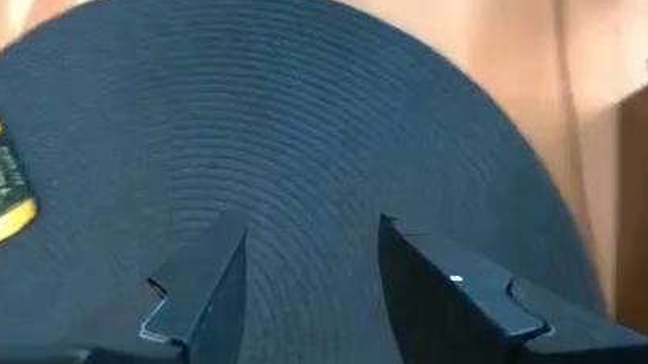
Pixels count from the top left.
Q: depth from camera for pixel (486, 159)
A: 26.5 cm.
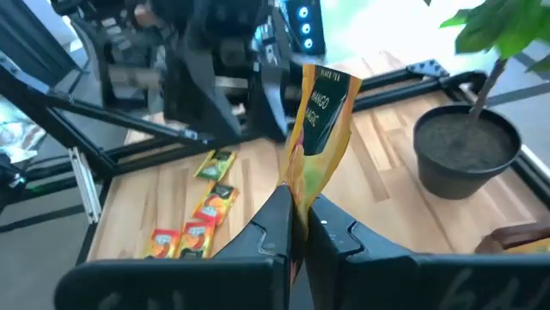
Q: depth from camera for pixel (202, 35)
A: 22.0 cm.
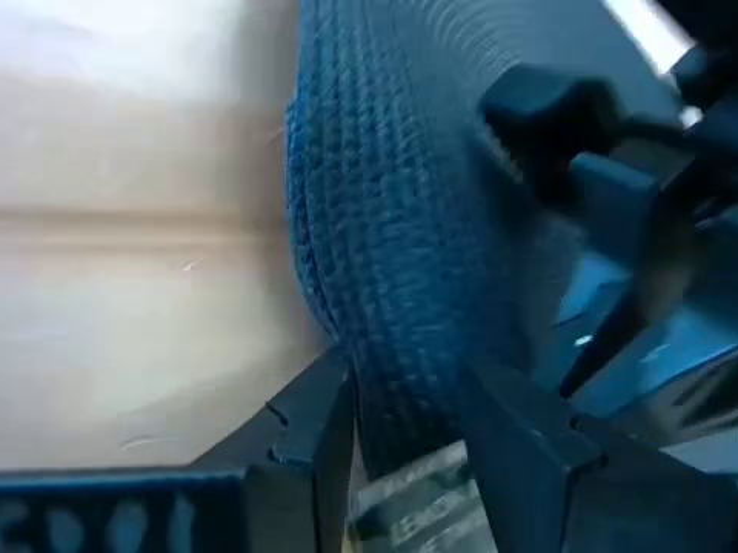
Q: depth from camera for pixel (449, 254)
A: 14.1 cm.
